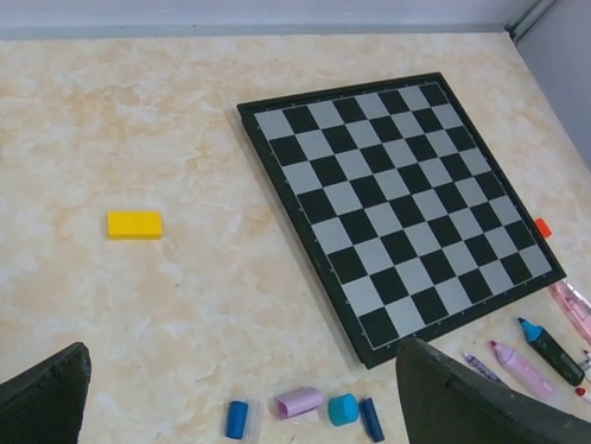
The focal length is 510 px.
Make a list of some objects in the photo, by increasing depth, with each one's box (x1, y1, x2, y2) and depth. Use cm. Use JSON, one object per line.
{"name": "blue cap", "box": [225, 400, 249, 440], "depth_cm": 45.0}
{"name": "purple cylinder", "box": [275, 387, 324, 419], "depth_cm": 45.7}
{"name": "blue cap", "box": [328, 394, 358, 426], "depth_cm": 46.4}
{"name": "yellow block", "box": [107, 211, 163, 240], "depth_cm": 48.3}
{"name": "blue cap", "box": [360, 398, 385, 443], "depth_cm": 48.9}
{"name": "pink marker", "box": [490, 341, 557, 402], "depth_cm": 56.0}
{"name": "black and white chessboard", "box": [239, 74, 565, 368], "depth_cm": 57.4}

